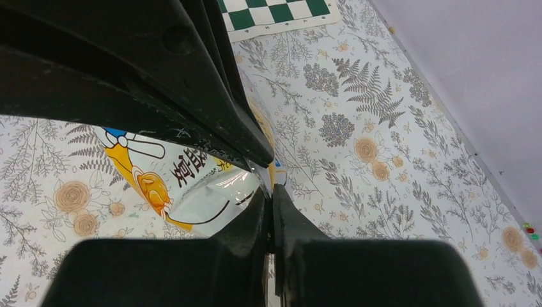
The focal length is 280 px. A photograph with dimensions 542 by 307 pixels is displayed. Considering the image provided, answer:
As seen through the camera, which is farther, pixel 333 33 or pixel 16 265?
pixel 333 33

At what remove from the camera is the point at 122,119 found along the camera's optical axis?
0.081 metres

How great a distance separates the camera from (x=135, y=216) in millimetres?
361

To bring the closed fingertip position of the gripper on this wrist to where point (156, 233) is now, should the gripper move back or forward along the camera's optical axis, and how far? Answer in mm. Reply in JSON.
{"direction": "forward", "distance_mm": 211}

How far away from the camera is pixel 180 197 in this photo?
0.790 ft

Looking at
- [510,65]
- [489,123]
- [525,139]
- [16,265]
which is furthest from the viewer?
[489,123]

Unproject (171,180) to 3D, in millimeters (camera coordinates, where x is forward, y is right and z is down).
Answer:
(243, -90, 21)

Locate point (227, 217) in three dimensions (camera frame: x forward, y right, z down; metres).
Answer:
(0.212, -0.035, 0.047)

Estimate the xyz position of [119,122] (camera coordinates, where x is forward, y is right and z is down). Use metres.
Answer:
(0.082, -0.046, -0.010)

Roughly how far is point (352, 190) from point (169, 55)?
39.6cm

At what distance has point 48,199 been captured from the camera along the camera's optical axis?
34.7 cm

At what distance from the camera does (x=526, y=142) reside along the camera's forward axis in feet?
1.425

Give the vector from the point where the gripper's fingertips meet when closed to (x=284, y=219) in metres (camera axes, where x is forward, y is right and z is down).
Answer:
(-0.055, 0.004, 0.003)

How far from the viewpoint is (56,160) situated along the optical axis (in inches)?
14.17

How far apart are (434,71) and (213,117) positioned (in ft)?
1.792

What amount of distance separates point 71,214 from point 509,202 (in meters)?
0.685

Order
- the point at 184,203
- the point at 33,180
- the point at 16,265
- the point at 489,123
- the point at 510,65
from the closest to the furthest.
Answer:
the point at 184,203, the point at 16,265, the point at 33,180, the point at 510,65, the point at 489,123

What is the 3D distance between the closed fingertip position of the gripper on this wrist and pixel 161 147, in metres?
0.134

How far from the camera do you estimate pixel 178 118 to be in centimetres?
9.1

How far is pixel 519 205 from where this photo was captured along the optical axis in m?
0.482

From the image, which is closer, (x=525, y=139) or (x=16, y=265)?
(x=16, y=265)

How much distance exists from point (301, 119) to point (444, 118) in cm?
27.3

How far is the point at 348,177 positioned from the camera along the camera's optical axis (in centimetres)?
43.3

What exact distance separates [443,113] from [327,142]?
0.790 feet

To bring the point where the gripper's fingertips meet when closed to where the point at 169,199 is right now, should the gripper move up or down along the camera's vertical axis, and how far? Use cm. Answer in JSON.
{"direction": "down", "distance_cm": 2.1}

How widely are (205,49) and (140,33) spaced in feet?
0.061

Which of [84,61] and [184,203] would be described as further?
[184,203]
